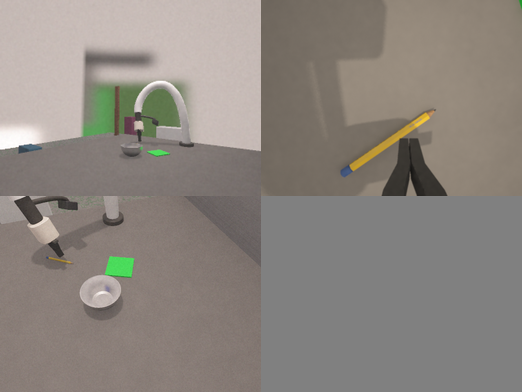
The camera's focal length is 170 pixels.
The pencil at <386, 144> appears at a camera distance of 15.8 cm.
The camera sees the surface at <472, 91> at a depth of 17.5 cm.
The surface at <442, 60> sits 15.2 cm from the camera.
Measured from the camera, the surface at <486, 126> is 20.0 cm away.
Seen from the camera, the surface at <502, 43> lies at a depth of 16.4 cm.
